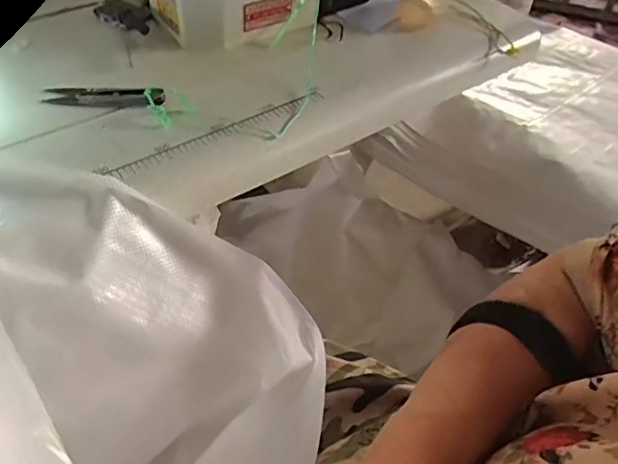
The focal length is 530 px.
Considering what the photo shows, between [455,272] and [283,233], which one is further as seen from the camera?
[283,233]

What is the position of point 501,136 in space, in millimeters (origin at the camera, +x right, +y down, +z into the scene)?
(244, -120, 668)

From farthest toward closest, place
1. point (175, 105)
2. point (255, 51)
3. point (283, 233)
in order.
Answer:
point (283, 233) > point (255, 51) > point (175, 105)

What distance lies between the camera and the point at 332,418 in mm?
433

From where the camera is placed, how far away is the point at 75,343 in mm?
353

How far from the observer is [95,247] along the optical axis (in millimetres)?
358

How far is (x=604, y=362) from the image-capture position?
0.276 m

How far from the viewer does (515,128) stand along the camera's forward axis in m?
0.677

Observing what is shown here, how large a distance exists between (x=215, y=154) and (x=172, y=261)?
9.1 cm

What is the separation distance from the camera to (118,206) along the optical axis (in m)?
0.371

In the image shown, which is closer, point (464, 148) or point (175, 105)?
point (175, 105)

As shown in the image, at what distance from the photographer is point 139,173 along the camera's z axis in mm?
392

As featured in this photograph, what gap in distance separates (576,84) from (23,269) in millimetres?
695

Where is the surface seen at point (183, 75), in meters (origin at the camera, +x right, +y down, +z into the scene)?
(-0.114, -0.142, 0.478)

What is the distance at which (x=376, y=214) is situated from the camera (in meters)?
0.845

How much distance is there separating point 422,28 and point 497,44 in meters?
0.080

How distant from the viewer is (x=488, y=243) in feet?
3.540

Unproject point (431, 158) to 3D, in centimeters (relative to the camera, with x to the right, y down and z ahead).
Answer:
(16.3, -9.7, 70.5)

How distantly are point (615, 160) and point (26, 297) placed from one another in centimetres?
63.0

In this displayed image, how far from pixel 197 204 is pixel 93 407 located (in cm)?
16.4

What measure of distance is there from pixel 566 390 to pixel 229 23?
0.404 m

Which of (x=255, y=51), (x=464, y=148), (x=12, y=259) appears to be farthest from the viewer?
(x=464, y=148)

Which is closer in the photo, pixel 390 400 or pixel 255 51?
pixel 390 400
